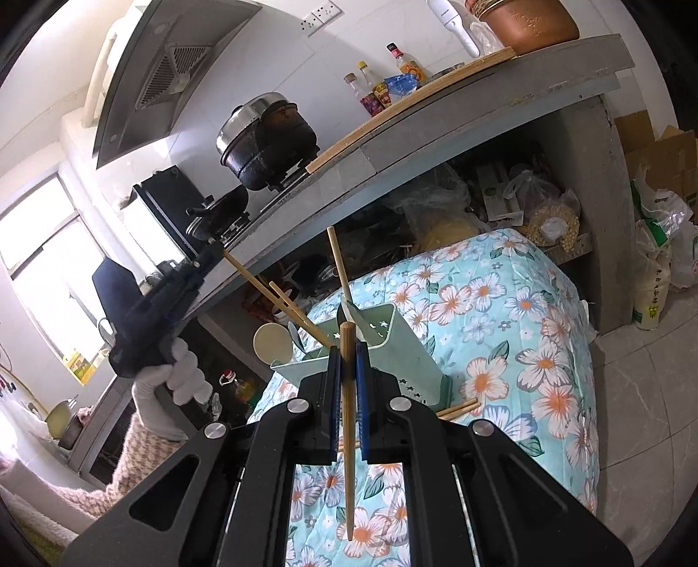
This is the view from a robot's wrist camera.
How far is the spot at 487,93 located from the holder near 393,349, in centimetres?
approximately 40.1 cm

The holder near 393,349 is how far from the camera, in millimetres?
approximately 229 mm

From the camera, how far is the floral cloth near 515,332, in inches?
approximately 10.9 in

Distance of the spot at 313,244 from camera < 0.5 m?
no

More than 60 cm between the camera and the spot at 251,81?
yes

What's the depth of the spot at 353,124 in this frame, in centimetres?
approximately 86.5 cm

